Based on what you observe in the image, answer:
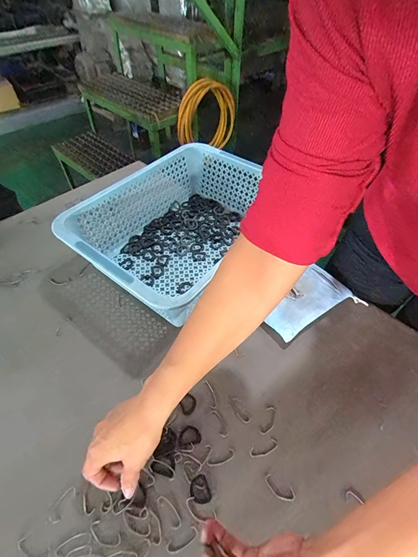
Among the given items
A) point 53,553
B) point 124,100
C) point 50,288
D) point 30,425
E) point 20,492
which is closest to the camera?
point 53,553

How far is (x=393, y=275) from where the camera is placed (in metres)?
0.559

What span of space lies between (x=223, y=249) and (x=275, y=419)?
13.41 inches

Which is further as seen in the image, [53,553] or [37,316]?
[37,316]

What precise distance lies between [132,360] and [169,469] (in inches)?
6.42

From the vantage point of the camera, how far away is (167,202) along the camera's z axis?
68.4 centimetres

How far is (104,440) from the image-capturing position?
30.2 cm

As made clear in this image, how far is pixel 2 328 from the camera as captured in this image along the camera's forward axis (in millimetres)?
493

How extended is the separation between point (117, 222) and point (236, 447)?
0.456m

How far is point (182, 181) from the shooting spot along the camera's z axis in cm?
69.9

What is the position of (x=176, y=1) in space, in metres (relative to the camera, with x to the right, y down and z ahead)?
(-0.223, -1.917, 2.010)

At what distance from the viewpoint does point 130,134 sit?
1800 mm

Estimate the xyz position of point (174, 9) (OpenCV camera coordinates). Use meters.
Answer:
(-0.237, -1.875, 2.023)

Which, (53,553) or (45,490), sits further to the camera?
(45,490)

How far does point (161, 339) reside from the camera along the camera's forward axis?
481 millimetres

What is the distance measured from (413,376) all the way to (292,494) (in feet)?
0.869

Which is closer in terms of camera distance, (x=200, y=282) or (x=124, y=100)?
(x=200, y=282)

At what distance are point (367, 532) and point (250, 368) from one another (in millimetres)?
233

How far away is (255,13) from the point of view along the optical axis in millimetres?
1421

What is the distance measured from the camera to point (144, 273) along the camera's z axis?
0.571 meters

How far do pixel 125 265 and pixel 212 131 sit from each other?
1.325 meters

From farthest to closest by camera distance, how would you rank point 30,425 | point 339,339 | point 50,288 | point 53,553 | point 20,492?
point 50,288 > point 339,339 > point 30,425 > point 20,492 > point 53,553

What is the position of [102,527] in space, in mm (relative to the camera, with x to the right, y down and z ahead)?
(-121, 282, 328)
